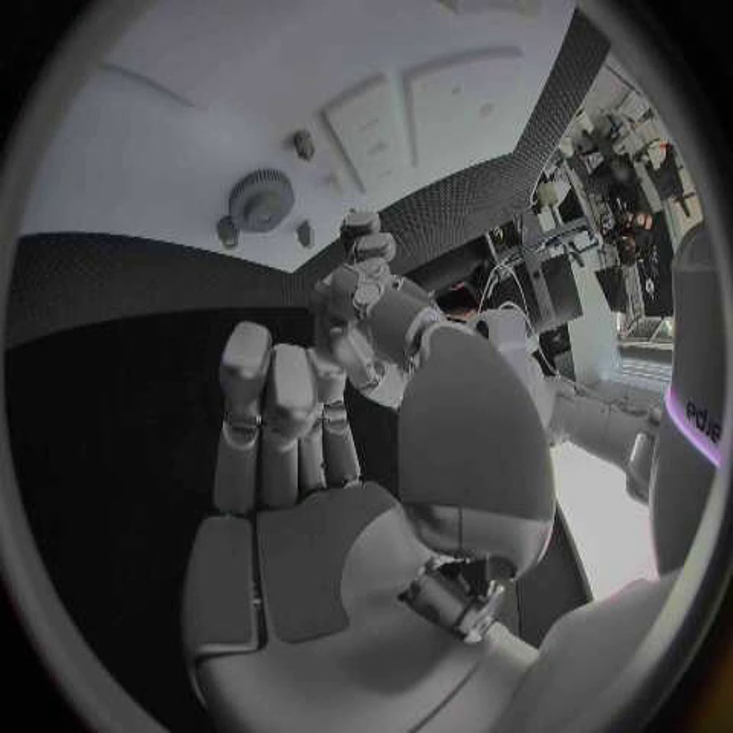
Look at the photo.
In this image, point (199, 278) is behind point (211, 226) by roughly 6.0 cm.
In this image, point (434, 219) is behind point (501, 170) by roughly 12.3 cm.
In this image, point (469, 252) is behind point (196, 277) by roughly 94.7 cm.
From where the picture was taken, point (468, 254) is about 116.1 cm away.
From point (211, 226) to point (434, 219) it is 37.9 cm.
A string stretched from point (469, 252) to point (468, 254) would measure 1.3 cm.
